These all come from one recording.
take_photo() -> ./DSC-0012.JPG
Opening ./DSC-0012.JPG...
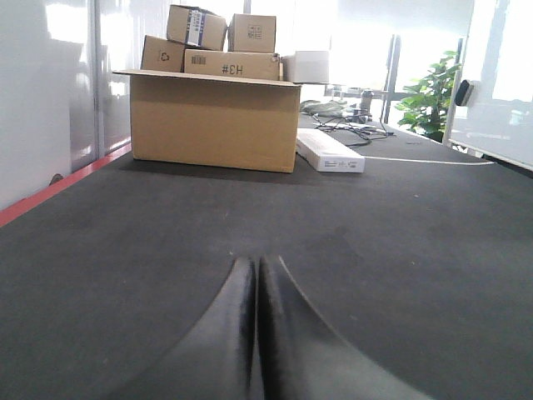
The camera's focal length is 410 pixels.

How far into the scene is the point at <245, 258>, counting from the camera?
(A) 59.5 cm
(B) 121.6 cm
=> (A) 59.5 cm
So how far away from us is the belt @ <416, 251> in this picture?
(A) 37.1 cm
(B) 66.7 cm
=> (B) 66.7 cm
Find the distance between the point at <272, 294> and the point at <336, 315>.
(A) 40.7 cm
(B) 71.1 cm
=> (A) 40.7 cm
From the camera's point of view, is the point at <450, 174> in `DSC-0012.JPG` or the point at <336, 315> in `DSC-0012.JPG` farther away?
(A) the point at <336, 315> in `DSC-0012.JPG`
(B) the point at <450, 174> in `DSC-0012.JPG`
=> (B) the point at <450, 174> in `DSC-0012.JPG`
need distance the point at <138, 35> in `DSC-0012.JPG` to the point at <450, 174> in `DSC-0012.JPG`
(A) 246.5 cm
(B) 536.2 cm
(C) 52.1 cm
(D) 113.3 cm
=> (D) 113.3 cm
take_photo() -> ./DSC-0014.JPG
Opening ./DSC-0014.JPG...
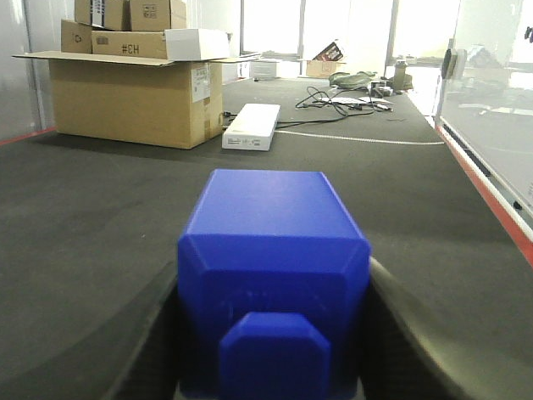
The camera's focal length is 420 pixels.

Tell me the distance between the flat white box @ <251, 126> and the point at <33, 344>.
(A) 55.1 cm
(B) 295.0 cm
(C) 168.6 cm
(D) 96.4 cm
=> (D) 96.4 cm
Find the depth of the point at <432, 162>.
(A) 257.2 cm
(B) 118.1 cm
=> (B) 118.1 cm
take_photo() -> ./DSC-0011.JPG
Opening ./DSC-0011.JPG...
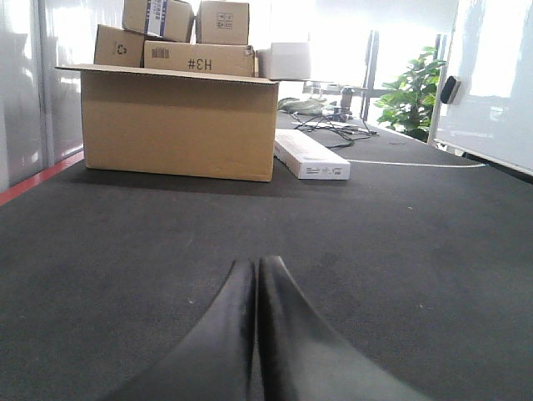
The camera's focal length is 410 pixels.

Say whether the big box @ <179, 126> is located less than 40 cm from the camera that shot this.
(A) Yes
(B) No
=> (B) No
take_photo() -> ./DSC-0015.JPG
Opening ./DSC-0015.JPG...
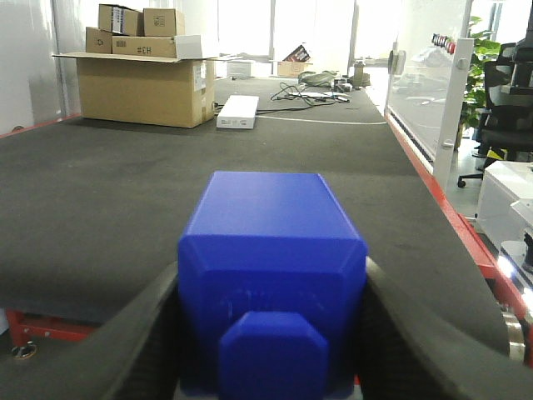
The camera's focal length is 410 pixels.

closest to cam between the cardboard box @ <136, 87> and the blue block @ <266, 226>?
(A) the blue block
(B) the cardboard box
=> (A) the blue block
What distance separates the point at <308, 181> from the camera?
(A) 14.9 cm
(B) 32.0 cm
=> (A) 14.9 cm
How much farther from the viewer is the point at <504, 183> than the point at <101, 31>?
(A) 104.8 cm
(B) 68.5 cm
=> (B) 68.5 cm
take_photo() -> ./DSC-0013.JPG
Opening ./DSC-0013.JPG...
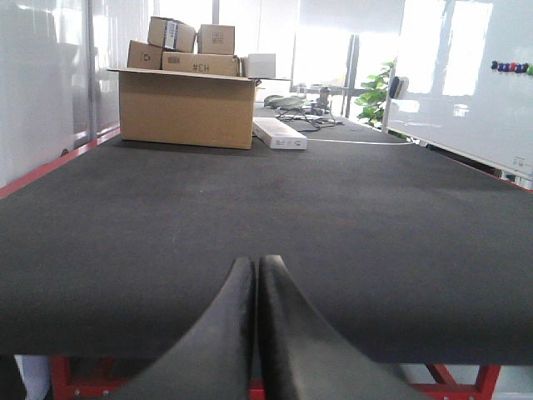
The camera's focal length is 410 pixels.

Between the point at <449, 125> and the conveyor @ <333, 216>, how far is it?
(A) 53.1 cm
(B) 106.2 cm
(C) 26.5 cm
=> (B) 106.2 cm
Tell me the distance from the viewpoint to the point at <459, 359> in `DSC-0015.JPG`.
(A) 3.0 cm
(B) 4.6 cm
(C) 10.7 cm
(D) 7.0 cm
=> (D) 7.0 cm
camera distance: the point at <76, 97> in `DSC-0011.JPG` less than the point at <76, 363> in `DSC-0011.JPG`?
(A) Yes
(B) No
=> (B) No
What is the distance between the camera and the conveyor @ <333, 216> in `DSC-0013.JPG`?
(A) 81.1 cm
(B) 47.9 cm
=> (A) 81.1 cm
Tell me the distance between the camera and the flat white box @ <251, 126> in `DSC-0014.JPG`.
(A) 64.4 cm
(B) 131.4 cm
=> (B) 131.4 cm
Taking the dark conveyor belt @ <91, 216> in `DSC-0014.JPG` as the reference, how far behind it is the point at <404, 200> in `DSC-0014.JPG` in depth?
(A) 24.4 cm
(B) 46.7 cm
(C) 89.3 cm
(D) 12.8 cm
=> (D) 12.8 cm
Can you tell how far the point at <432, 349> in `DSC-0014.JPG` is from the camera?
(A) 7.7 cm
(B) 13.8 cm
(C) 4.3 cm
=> (A) 7.7 cm
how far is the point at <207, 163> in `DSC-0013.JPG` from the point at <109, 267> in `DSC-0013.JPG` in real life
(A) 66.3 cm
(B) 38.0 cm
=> (A) 66.3 cm
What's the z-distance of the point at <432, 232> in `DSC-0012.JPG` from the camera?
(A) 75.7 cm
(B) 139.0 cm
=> (A) 75.7 cm
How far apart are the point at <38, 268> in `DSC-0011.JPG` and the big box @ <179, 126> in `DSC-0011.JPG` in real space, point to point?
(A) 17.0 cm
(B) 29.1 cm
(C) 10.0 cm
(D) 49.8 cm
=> (D) 49.8 cm
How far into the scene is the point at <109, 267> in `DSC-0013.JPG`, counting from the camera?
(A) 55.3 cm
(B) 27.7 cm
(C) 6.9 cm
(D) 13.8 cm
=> (A) 55.3 cm
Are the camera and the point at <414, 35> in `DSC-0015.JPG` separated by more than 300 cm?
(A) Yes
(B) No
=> (B) No
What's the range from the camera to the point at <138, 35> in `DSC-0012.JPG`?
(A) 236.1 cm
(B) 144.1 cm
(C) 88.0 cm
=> (B) 144.1 cm
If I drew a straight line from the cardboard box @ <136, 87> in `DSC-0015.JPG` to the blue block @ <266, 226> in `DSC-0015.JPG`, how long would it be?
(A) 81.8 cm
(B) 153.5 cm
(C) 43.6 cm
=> (B) 153.5 cm
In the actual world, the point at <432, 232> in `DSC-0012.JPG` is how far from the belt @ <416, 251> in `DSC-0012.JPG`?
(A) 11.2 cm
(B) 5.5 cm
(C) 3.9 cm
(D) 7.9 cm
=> (A) 11.2 cm
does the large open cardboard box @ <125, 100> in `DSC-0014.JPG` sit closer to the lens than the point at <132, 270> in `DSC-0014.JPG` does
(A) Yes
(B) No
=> (B) No
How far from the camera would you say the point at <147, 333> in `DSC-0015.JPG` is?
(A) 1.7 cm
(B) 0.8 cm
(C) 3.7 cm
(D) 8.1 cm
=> (D) 8.1 cm
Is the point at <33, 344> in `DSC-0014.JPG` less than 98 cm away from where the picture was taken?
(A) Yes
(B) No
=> (A) Yes
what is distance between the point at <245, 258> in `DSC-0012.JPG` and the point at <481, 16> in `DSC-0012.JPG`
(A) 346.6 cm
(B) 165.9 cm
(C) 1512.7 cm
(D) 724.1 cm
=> (B) 165.9 cm
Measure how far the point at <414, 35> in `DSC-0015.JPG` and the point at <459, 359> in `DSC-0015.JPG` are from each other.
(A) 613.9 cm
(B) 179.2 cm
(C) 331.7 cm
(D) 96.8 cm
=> (B) 179.2 cm
